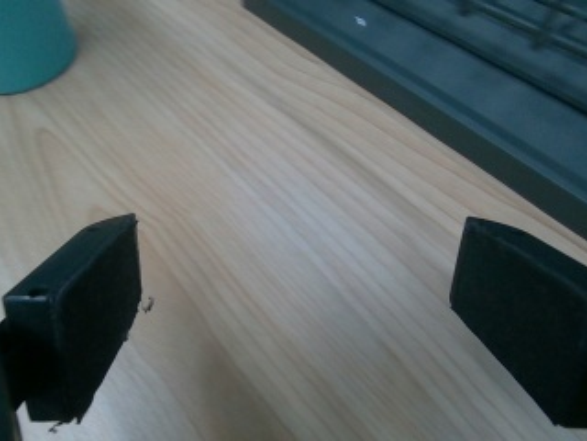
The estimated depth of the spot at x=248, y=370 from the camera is 12.0 cm.
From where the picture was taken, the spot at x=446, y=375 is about 12.2 cm away.
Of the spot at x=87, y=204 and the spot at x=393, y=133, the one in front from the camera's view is the spot at x=87, y=204.
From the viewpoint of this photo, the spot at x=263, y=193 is 15.7 cm away.
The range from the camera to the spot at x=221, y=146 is 17.0 cm.
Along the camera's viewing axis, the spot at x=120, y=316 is 7.8 cm out.
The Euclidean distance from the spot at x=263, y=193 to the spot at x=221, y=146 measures 3.2 cm.
